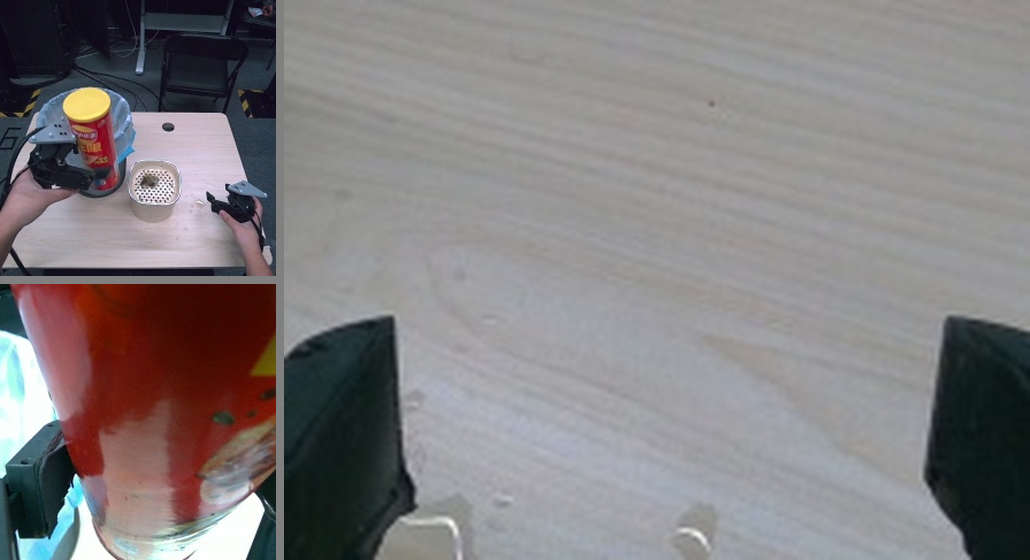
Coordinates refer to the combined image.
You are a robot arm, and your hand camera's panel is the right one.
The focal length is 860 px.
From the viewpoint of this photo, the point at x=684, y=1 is 29 centimeters away.
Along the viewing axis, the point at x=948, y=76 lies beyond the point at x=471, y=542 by 12 centimeters.
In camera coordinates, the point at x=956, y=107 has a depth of 26 centimeters.
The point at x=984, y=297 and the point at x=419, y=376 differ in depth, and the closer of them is the point at x=419, y=376.
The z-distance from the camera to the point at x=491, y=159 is 23 centimeters.
